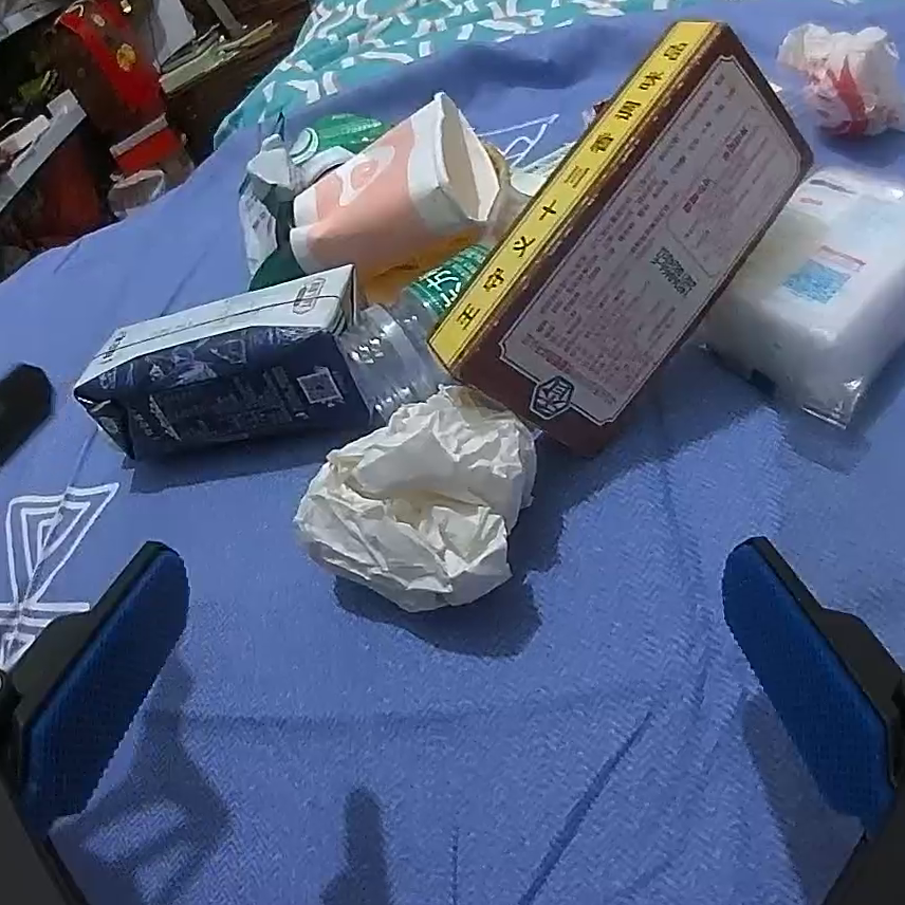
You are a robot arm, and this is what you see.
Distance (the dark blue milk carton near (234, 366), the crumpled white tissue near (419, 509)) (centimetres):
9.9
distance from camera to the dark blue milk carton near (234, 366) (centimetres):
22.2
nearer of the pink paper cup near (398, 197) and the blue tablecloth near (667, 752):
blue tablecloth
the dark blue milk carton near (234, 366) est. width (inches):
2.2
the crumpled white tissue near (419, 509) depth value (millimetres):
162
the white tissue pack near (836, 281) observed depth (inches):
6.7
